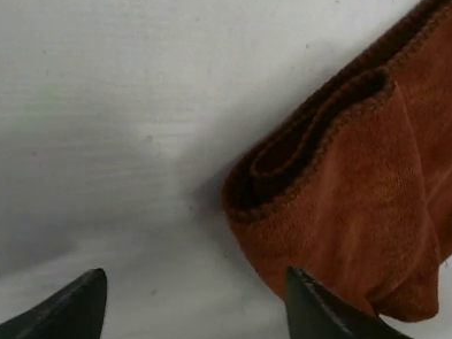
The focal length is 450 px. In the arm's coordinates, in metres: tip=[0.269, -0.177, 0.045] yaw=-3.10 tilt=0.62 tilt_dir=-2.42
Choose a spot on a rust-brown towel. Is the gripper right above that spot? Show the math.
Rust-brown towel: pixel (410, 148)
Going straight down, the gripper lands at: (156, 226)
Gap right in the image ≈ 0.111 m
Gap up in the image ≈ 0.020 m
Image right, in the arm's axes = (cos(yaw), sin(yaw)) = (cos(-3.10), sin(-3.10)) = (-0.999, -0.042)
Image up, in the arm's axes = (-sin(yaw), cos(yaw)) = (0.042, -0.999)
Move = gap right * image right + gap up * image up = 0.111 * (-0.999, -0.042) + 0.020 * (0.042, -0.999) = (-0.110, -0.025) m
New position = tip + move = (0.269, -0.177) + (-0.110, -0.025) = (0.159, -0.202) m
Distance to move = sqrt((-0.110)^2 + (-0.025)^2) = 0.113 m
Lined up (within 0.02 m)? 0.113 >= 0.02, so no
